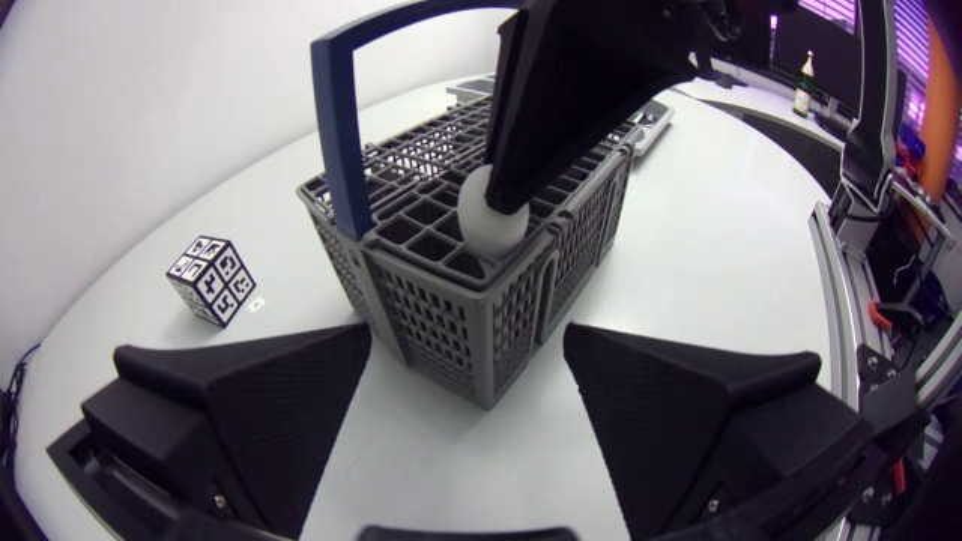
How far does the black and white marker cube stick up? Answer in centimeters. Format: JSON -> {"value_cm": 6.0}
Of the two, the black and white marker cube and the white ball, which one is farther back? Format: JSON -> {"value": "black and white marker cube"}
